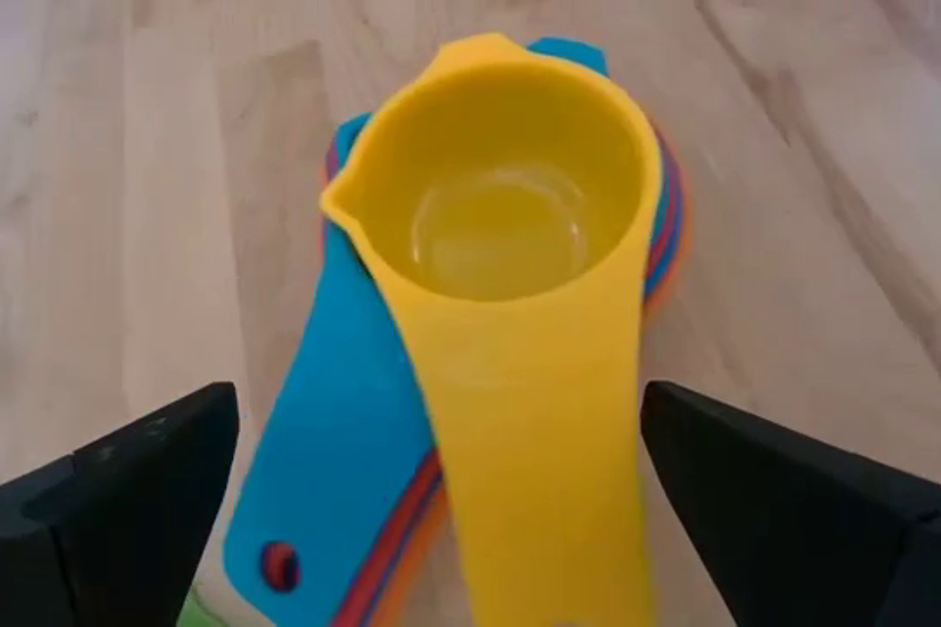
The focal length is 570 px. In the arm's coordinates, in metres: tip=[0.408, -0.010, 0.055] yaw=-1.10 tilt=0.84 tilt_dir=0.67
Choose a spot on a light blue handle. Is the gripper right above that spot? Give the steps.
Light blue handle: pixel (326, 434)
Where the gripper would land: (443, 417)
Offset right in the image ≈ -0.025 m
Offset up in the image ≈ -0.001 m
Image right, in the arm's axes = (cos(yaw), sin(yaw)) = (cos(-1.10), sin(-1.10)) = (0.454, -0.891)
Image up, in the arm's axes = (-sin(yaw), cos(yaw)) = (0.891, 0.454)
Move = offset right * image right + offset up * image up = -0.025 * (0.454, -0.891) + (-0.001) * (0.891, 0.454) = (-0.012, 0.022) m
New position = tip + move = (0.408, -0.010) + (-0.012, 0.022) = (0.396, 0.012) m
Length of the move = sqrt((-0.012)^2 + 0.022^2) = 0.025 m
Lined up (within 0.02 m)? 0.025 >= 0.02, so no
